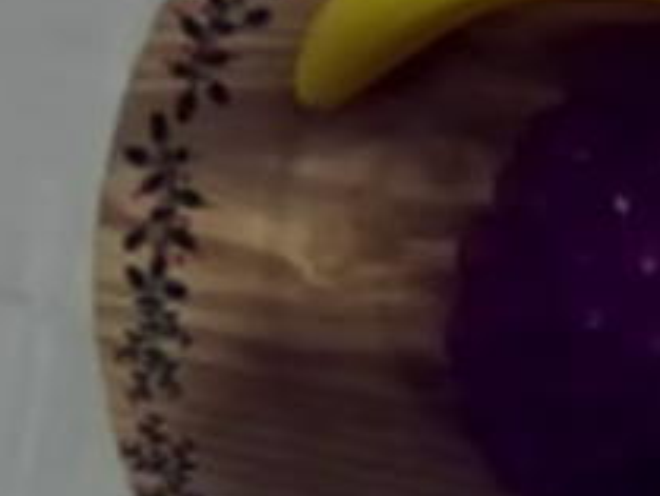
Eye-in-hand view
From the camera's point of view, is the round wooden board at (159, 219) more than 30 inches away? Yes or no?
no
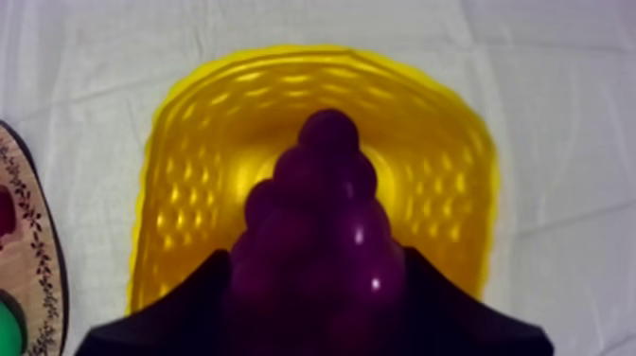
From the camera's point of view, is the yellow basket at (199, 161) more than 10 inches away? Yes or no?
no
